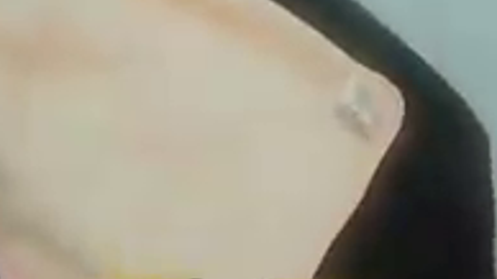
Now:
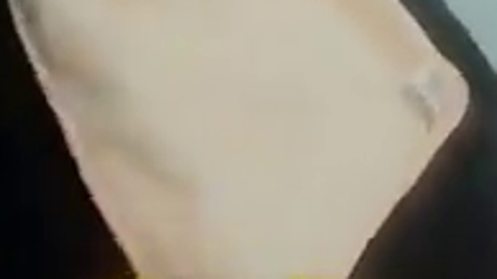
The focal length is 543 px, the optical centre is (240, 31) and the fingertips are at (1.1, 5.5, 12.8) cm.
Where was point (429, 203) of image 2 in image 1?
[387, 207]
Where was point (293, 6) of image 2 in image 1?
[191, 54]
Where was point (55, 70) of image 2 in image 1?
out of view
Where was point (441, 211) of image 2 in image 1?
[404, 212]
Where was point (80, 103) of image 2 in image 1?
out of view
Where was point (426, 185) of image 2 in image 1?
[379, 192]
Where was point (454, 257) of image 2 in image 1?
[425, 256]
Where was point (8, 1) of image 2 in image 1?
out of view
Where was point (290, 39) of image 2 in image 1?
[191, 88]
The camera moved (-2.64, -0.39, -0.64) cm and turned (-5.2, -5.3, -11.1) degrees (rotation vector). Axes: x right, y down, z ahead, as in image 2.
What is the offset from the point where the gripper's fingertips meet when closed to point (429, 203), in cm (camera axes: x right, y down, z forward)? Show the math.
In image 1: (387, 207)
Lens distortion: too large to triangulate
Depth: about 29.5 cm
Right of the camera: about 11.2 cm
Down from the camera: about 10.2 cm
From the fingertips = (right, down, depth) - fingertips = (11.2, 10.2, 29.5) - (1.1, 5.5, 12.8) = (10.1, 4.7, 16.7) cm
Would the fingertips close on that exact spot? no
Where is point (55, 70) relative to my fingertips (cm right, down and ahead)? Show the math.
In image 1: out of view, so can't triangulate
Depth: about 17.9 cm
Right of the camera: about -6.4 cm
Down from the camera: about 1.4 cm
From the fingertips = (right, down, depth) - fingertips = (-6.4, 1.4, 17.9) - (1.1, 5.5, 12.8) = (-7.5, -4.1, 5.1) cm
Would the fingertips close on that exact spot? no
